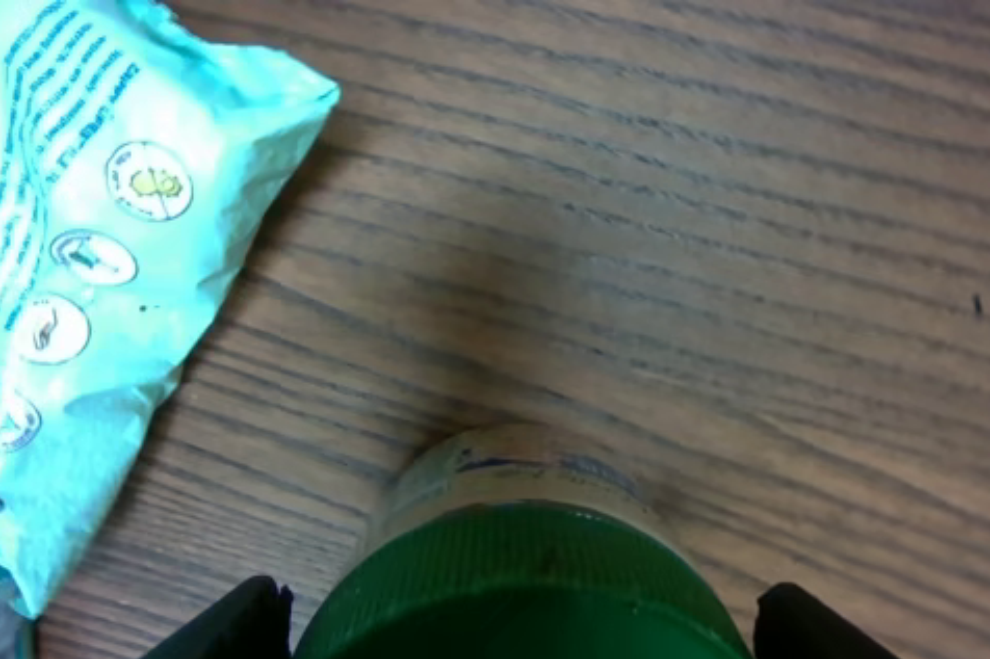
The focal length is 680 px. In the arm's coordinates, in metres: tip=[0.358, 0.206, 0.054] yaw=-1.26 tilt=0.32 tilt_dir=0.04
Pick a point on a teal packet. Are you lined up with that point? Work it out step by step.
Teal packet: at (96, 138)
Spot straight below the gripper: (540, 618)
Gap right in the picture ≈ -0.068 m
Gap up in the picture ≈ 0.069 m
Picture right, in the arm's axes = (cos(yaw), sin(yaw)) = (cos(-1.26), sin(-1.26)) = (0.306, -0.952)
Picture up, in the arm's axes = (-sin(yaw), cos(yaw)) = (0.952, 0.306)
Move = gap right · picture right + gap up · picture up = -0.068 · (0.306, -0.952) + 0.069 · (0.952, 0.306) = (0.045, 0.086) m
Target = tip + move = (0.358, 0.206) + (0.045, 0.086) = (0.403, 0.292) m
Length of the move = √(0.045² + 0.086²) = 0.097 m
Lined up (within 0.02 m)? 0.097 ≥ 0.02, so no
